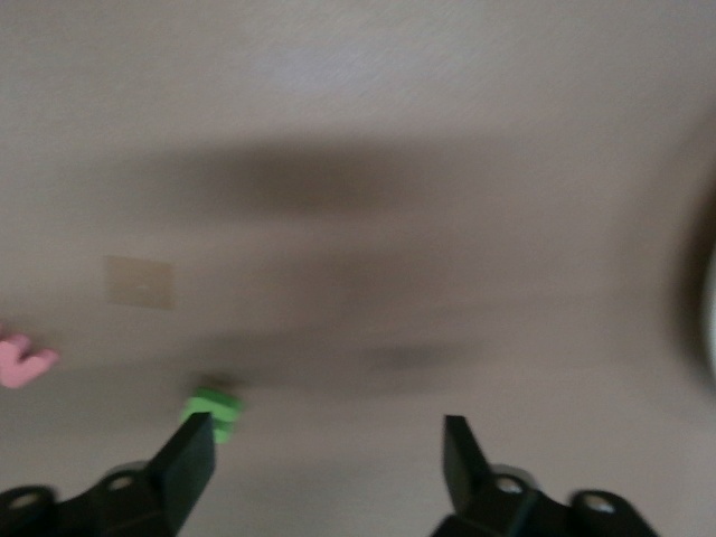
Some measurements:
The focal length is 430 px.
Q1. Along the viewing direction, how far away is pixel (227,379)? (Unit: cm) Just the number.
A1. 21.3

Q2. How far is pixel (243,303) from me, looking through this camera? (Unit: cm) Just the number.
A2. 20.0

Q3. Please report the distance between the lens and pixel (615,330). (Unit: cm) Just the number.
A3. 20.7

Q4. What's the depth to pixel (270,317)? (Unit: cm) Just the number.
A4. 20.3

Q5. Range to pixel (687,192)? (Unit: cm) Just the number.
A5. 18.5

